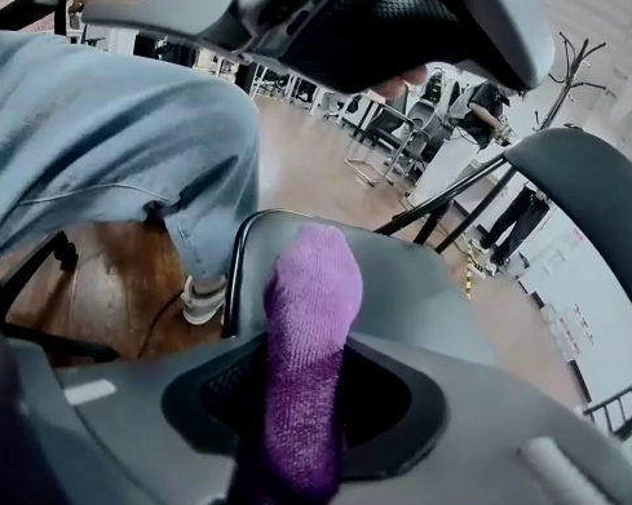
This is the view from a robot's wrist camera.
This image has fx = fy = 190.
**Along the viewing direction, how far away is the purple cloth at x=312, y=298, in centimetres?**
9.1

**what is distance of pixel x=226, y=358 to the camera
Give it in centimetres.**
6.9

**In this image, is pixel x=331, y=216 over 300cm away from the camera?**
no

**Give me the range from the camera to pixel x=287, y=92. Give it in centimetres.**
342.5

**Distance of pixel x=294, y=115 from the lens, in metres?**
2.528

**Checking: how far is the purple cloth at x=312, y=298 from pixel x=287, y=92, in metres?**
4.869

